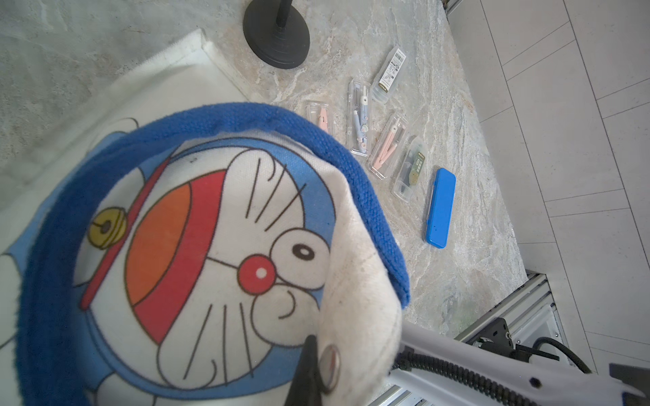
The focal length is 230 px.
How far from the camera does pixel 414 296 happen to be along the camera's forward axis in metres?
0.426

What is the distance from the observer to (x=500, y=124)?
57.1 centimetres

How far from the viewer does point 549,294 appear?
57.5 cm

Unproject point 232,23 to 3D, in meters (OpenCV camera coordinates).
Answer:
(-0.135, -0.275, 0.359)

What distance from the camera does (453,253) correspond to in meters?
0.479

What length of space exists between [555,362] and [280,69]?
0.451 meters

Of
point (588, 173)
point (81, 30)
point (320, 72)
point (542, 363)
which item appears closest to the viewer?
point (542, 363)

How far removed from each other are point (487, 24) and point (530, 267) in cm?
58.2

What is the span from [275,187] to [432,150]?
0.466 metres

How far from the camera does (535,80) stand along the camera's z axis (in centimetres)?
50.2

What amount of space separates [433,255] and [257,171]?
0.431 metres

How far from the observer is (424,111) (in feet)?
1.641

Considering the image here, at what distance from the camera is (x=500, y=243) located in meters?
0.543

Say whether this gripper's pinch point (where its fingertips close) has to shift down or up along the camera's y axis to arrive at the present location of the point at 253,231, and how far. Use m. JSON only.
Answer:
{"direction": "up", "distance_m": 0.039}

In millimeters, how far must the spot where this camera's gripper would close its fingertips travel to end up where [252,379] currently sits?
52

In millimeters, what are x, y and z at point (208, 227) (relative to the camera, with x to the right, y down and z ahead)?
(-64, 10, 132)

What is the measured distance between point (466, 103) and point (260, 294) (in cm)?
65.9

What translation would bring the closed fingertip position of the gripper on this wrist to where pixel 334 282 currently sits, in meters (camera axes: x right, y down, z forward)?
(0.007, -0.021, 0.004)

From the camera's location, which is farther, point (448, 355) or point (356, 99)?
point (356, 99)

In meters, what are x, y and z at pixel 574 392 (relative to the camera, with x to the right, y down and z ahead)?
(0.159, 0.105, 0.140)

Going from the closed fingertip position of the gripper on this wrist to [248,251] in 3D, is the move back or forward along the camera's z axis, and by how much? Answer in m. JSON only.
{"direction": "forward", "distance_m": 0.034}

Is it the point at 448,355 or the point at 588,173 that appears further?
the point at 588,173

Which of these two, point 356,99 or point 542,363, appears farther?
point 356,99

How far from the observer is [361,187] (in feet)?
0.401

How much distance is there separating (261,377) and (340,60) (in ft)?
1.549

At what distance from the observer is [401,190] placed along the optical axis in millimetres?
445

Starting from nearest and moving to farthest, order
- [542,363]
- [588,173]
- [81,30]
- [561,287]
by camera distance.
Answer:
[542,363] < [81,30] < [588,173] < [561,287]
